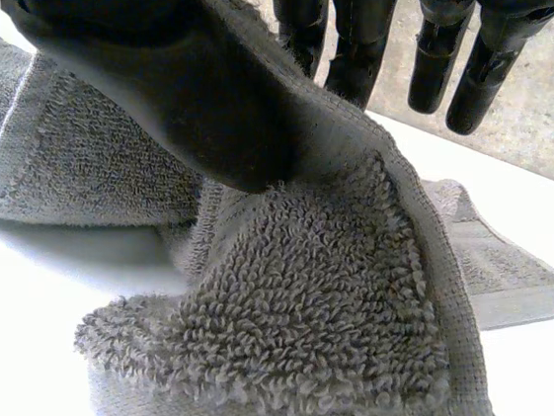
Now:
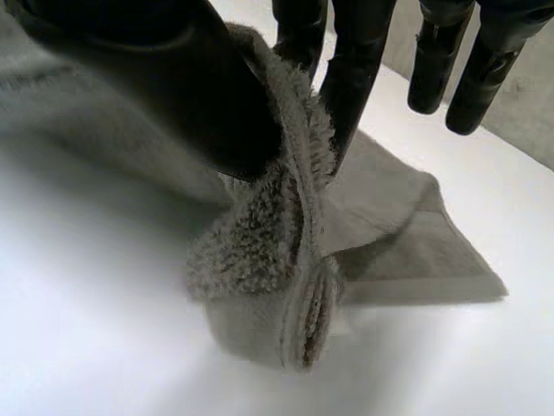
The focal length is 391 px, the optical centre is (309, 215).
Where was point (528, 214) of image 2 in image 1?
[545, 221]
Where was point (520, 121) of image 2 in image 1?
[500, 133]
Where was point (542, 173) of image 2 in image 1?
[537, 180]
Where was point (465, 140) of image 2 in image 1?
[453, 159]
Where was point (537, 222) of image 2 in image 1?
out of view
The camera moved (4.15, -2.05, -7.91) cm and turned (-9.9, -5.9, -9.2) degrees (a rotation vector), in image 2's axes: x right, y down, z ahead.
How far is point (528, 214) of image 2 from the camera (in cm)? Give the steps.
Same point in image 1: (545, 221)
Lens distortion: small
Without the rotation = (545, 221) rotated by (9.9, 5.9, 9.2) degrees = (606, 195)
Shift in x = 606 - 528 = 78 px
Pixels from centre = 606 - 309 = 297 px
Depth = (focal length * move right - pixels from centre * move ahead) / shift = (391 * 4.15 - 297 * (-7.91)) / 78 = (1622.65 - (-2349.27)) / 78 = 3971.92 / 78 = 50.9 cm
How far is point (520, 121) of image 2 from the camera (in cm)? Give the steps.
Same point in image 1: (500, 133)
Lens distortion: small
Without the rotation = (500, 133) rotated by (9.9, 5.9, 9.2) degrees = (581, 91)
Shift in x = 581 - 520 = 61 px
Pixels from centre = 581 - 309 = 272 px
Depth = (focal length * move right - pixels from centre * move ahead) / shift = (391 * 4.15 - 272 * (-7.91)) / 61 = (1622.65 - (-2151.52)) / 61 = 3774.17 / 61 = 61.9 cm
